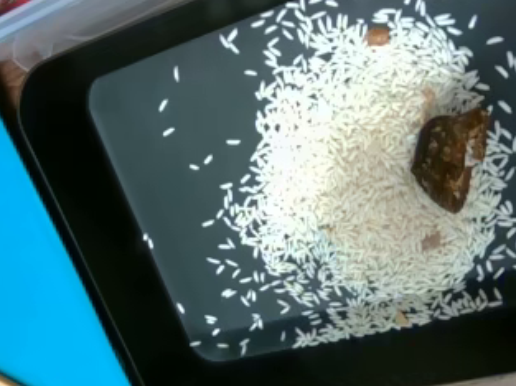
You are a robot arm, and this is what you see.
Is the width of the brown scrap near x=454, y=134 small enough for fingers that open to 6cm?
Yes

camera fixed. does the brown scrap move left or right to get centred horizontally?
left

